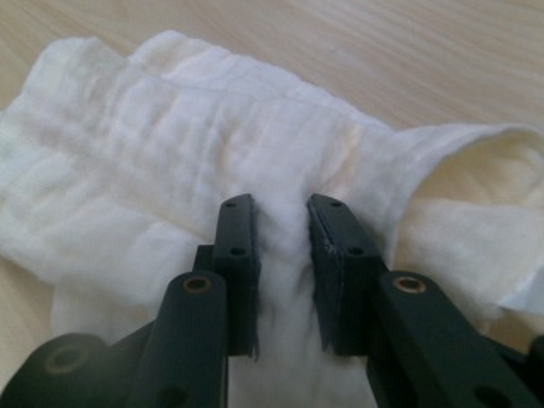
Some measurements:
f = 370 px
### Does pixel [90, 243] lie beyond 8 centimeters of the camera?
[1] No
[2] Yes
2

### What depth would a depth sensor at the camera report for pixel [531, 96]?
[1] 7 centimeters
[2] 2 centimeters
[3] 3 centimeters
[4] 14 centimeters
4

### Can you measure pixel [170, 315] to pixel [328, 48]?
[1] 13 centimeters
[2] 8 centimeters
1

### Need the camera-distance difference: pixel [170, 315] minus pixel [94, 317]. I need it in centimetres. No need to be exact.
-3 centimeters

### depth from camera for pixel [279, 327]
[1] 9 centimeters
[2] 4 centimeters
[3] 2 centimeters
1

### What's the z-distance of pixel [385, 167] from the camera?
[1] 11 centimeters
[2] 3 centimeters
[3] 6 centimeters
1

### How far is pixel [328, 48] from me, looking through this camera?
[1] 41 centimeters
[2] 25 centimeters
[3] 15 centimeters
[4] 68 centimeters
3

